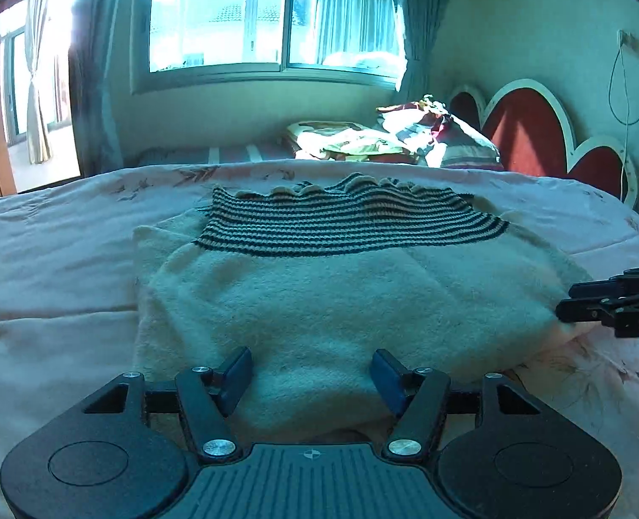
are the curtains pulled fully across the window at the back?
no, they're open enough to let daylight in.
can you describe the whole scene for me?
it's a bedroom with a pale knit garment with dark stripes along one end lying on a light floral bedsheet. behind it there are some patterned folded fabrics, a red and white curvy headboard and a bright window with blue curtains. a black gripper is in the foreground, and part of another black gripper-like thing pokes in from the right.
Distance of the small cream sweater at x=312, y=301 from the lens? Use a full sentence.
In camera coordinates, the small cream sweater at x=312, y=301 has a depth of 7.7 inches.
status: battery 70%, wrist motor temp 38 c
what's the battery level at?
the battery is at 70%.
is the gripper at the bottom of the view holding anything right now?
nothing, it looks empty
